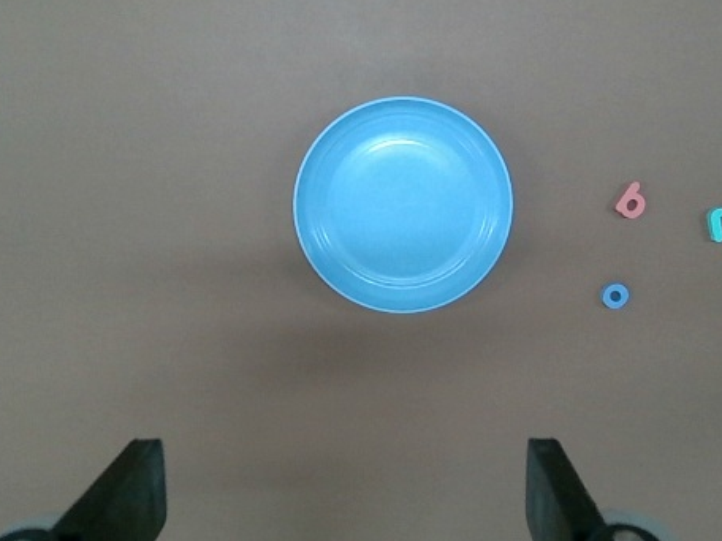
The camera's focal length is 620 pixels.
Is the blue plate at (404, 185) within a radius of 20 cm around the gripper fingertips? no
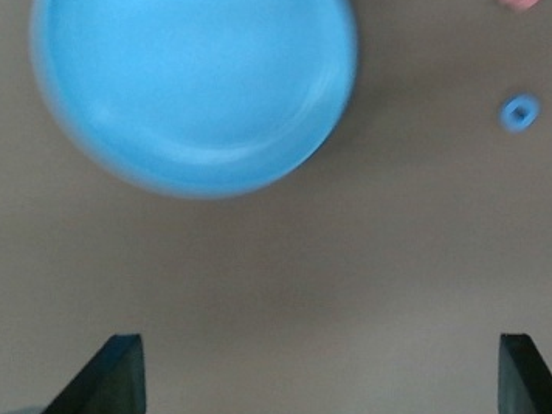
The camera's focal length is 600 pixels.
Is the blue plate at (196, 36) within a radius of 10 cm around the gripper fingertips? no
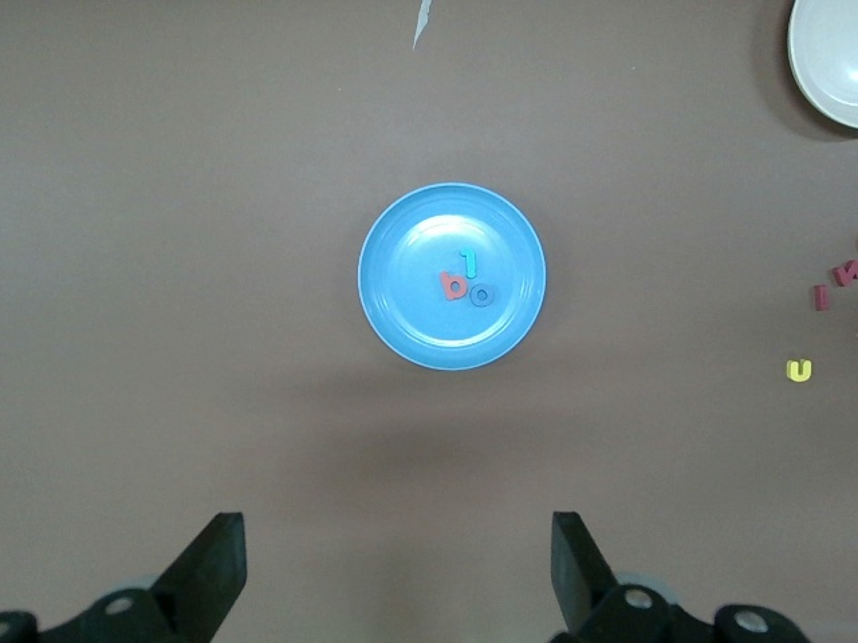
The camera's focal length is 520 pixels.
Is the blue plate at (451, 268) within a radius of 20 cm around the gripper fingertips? no
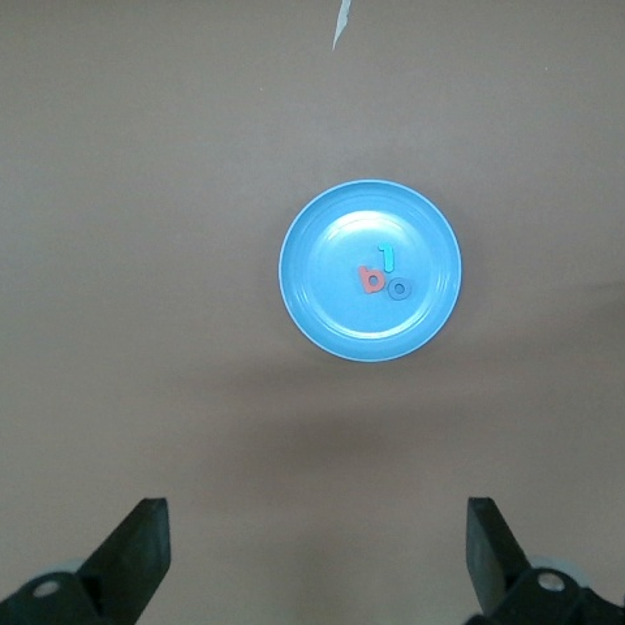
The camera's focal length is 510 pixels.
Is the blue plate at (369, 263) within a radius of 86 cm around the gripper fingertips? yes
